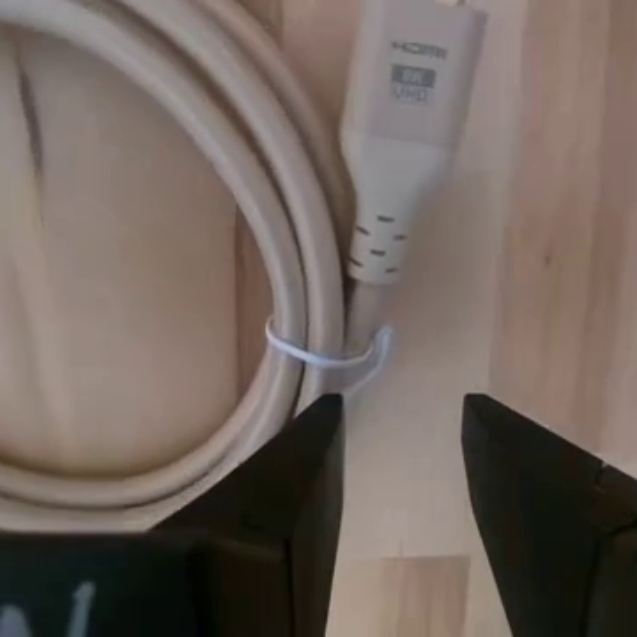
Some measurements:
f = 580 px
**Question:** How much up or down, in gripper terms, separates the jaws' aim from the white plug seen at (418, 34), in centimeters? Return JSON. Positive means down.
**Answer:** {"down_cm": -6.8}

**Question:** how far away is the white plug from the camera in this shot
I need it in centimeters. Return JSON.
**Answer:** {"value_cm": 9.3}

